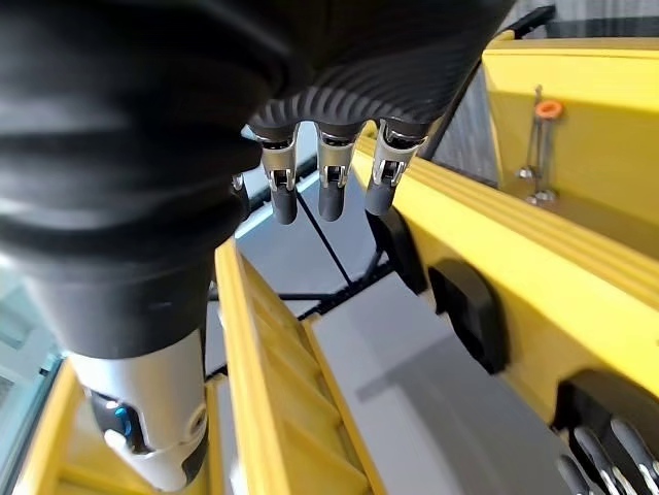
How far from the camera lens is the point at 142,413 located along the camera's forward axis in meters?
0.074

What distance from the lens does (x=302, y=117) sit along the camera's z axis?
0.082 metres

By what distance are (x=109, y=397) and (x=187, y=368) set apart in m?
0.016

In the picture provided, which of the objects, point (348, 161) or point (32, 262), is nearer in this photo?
point (32, 262)

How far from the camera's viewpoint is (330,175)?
0.543 ft

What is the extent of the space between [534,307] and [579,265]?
0.152ft

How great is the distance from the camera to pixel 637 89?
0.240 meters

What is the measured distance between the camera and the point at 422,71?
7.1 cm

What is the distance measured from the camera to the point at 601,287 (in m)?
0.124

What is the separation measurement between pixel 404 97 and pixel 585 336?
0.142m

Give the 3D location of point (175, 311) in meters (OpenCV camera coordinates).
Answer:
(-0.027, 0.009, 0.063)

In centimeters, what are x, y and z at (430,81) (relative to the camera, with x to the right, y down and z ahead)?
(2.7, -4.2, 7.5)

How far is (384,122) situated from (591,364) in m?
0.150

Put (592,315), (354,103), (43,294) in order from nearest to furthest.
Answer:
(43,294), (354,103), (592,315)

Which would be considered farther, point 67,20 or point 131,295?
point 131,295

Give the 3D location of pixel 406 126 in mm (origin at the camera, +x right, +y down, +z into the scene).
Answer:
(30, -45, 107)

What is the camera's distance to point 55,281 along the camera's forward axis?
51mm

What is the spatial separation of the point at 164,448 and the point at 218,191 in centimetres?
6.8

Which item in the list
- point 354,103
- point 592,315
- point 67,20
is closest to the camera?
point 67,20

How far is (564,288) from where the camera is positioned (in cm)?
14.3

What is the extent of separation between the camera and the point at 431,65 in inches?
2.73

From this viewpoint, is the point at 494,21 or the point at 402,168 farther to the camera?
the point at 402,168

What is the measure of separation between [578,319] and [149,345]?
0.561 feet
